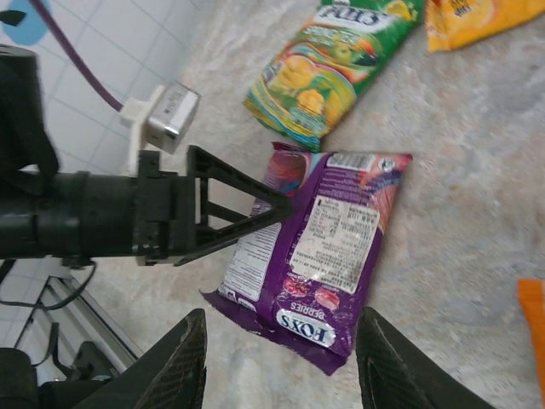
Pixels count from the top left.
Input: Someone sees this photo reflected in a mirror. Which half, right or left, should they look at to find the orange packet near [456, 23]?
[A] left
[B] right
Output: [A] left
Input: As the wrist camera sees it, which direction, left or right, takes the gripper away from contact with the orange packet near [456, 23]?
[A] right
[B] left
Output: [B] left
